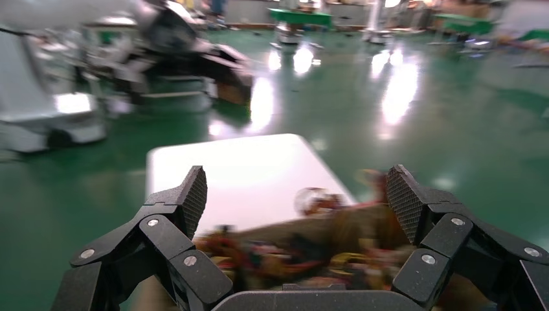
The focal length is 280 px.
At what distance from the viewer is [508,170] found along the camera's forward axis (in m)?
2.251

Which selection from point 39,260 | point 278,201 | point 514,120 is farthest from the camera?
point 514,120

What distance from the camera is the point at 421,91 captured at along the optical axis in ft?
12.011

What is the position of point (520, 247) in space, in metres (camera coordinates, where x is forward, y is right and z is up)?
(0.087, 0.076, -0.028)

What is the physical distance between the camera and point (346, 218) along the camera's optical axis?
40.7 centimetres

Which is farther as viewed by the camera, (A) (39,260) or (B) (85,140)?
(B) (85,140)

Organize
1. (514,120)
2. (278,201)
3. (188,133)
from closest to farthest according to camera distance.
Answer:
(278,201) < (188,133) < (514,120)

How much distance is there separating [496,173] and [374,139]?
96.1 cm

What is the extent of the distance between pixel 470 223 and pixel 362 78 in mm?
4163

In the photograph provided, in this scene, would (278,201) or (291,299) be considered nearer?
(291,299)

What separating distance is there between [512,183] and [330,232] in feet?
7.910

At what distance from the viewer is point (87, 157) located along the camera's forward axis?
2.068m

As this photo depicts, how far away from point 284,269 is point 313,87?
3374 mm

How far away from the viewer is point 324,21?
14.486 feet

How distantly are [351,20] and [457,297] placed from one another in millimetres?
6007

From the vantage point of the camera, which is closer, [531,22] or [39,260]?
[39,260]

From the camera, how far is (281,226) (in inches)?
15.48

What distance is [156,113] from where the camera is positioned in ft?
8.958

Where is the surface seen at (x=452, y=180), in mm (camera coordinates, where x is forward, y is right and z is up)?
(2101, 1317, -164)

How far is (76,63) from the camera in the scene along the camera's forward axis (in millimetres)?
2354

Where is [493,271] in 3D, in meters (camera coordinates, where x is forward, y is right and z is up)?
(0.090, 0.070, -0.036)

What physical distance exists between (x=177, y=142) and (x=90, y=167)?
638mm

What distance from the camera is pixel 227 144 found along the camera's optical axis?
107.0 cm
